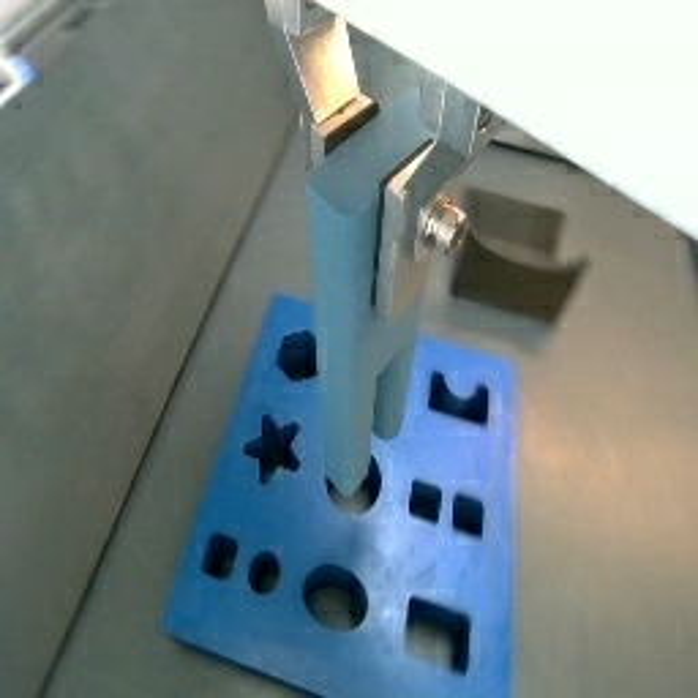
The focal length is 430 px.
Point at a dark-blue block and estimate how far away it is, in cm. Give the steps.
Position in the image: (426, 576)
Edges: (214, 471), (510, 555)
Size in pixels = sqrt((510 - 214)^2 + (555 - 471)^2) = 308 px
True size ≈ 22.5 cm
Distance = focal length * true size / size in pixels = 430 * 22.5 / 308 = 31.4 cm
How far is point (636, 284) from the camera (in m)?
0.50
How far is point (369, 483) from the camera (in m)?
0.36
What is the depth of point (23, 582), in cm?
30.0
